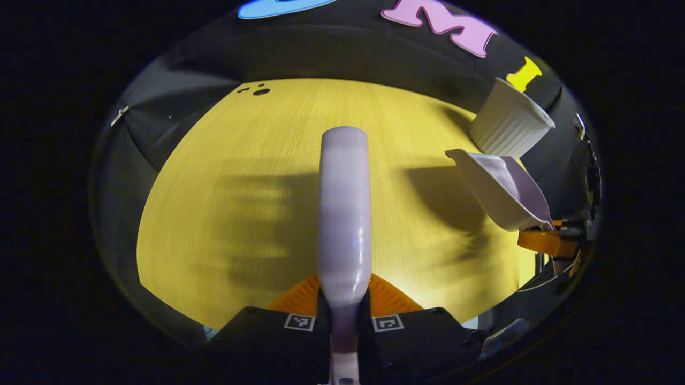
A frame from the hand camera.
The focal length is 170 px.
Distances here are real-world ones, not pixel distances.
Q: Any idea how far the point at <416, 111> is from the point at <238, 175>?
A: 47.1 cm
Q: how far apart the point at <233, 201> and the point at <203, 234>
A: 7.3 cm
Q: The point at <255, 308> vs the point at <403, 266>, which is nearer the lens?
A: the point at <255, 308>
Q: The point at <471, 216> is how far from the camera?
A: 24.5 cm
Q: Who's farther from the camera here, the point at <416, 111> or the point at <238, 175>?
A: the point at <416, 111>
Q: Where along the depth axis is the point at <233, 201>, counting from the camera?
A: 20.9 cm
